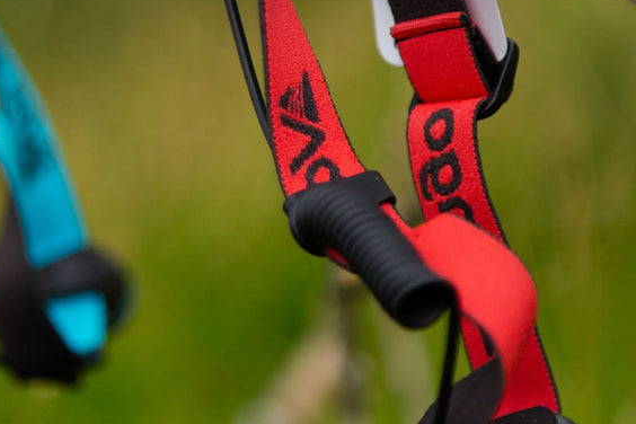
Q1. Along the viewing direction, how far away is the thin black cord at 232,15? Report lengths in cm.
A1. Depth: 48.1 centimetres.

Q2. In this picture, how far from the camera is the black plastic clip at 501,81? Report lengths in cm.
A2. Roughly 48.1 centimetres from the viewpoint.

